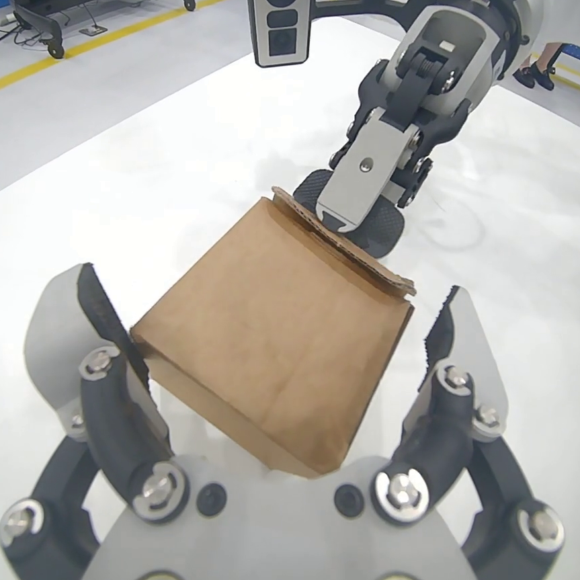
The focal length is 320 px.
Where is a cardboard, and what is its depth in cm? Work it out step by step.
Location: (278, 335)
Opposite edges: (194, 264), (370, 397)
Size in the image = √((370 − 194)² + (397 − 264)²) = 221 px
Real size ≈ 8.2 cm
Distance = focal length × real size / size in the image = 320 × 8.2 / 221 = 11.9 cm
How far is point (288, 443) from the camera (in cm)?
9.9
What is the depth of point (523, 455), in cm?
18.7
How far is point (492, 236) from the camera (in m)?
0.29
